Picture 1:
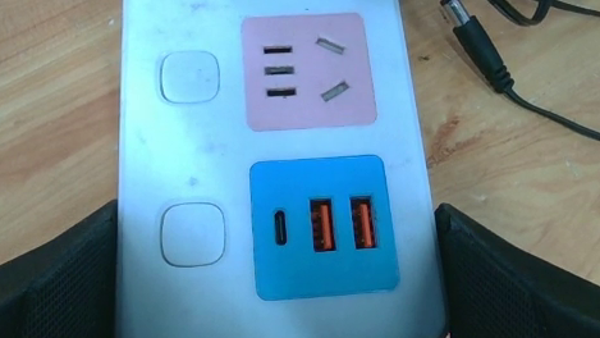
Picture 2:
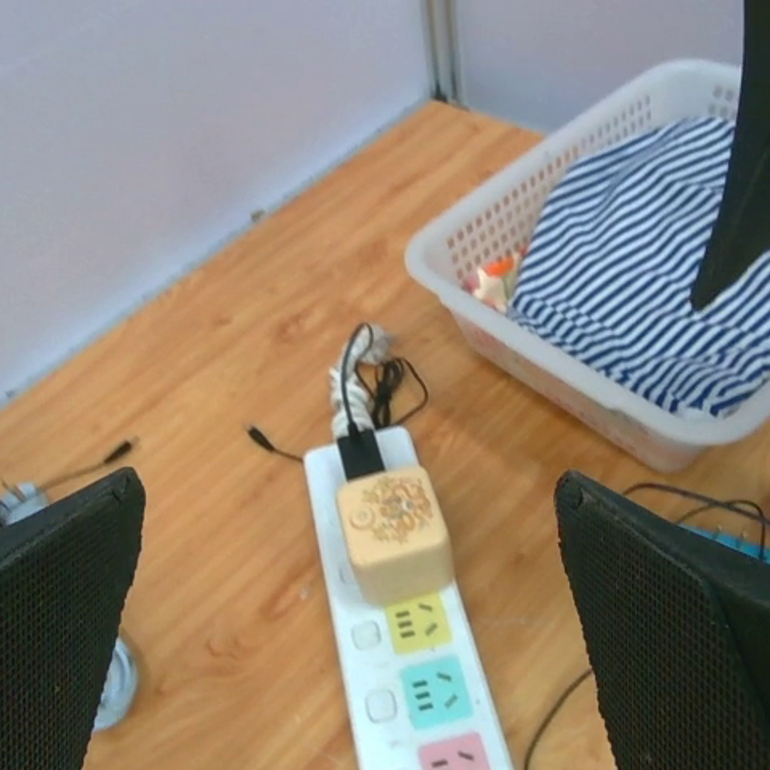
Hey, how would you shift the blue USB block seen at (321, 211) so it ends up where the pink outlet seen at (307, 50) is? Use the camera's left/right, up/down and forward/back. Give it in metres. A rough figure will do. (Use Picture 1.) Left: 0.00 meters / up: 0.04 meters / forward: 0.01 meters
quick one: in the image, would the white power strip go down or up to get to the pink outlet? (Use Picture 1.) Up
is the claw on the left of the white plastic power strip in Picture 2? Yes
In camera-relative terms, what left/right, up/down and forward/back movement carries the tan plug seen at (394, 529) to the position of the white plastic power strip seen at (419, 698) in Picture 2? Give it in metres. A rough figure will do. Right: 0.01 meters / down: 0.09 meters / back: 0.00 meters
